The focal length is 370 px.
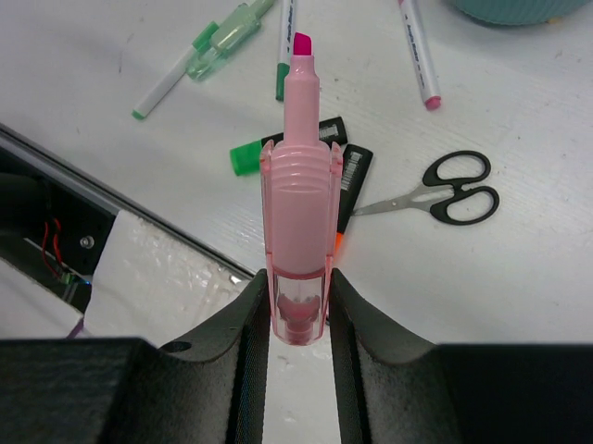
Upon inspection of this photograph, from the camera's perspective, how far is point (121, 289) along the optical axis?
0.367 m

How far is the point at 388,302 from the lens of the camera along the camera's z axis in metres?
0.304

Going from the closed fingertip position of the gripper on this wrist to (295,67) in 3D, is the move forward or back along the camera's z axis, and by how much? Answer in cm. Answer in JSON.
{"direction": "back", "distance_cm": 4.2}

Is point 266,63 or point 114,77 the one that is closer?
point 266,63

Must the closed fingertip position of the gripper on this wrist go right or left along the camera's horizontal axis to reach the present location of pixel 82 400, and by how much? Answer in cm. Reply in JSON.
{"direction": "left", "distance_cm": 1.8}

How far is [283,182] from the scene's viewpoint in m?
0.116

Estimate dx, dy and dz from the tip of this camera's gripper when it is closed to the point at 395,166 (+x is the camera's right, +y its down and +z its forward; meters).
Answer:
(0.077, -0.069, 0.154)

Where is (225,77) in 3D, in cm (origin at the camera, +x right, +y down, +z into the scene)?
(-7.4, -14.3, 34.5)

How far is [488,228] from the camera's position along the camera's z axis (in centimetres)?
28.5

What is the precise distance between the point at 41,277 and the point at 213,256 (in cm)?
21.5

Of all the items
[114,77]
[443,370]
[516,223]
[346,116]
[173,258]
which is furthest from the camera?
[114,77]

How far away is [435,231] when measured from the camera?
295mm

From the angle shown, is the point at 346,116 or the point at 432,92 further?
the point at 346,116

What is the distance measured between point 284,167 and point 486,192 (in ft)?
0.743

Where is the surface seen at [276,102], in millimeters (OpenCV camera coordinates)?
(-25, -114, 331)

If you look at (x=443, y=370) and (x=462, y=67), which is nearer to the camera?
(x=443, y=370)

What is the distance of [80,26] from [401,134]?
36.5 centimetres

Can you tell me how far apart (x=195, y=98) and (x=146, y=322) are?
0.226m

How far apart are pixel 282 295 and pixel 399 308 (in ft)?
0.629

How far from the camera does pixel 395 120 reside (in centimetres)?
30.4

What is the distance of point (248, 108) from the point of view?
0.338 meters

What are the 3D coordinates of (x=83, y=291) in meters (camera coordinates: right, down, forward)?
(-0.235, 0.069, 0.385)

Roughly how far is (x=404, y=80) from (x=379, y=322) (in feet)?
0.866

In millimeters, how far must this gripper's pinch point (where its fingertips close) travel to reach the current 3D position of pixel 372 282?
172

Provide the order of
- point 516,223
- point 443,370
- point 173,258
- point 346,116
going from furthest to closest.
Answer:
point 173,258, point 346,116, point 516,223, point 443,370

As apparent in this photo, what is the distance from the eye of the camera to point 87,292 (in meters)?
0.383

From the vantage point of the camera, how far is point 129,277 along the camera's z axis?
0.364 m
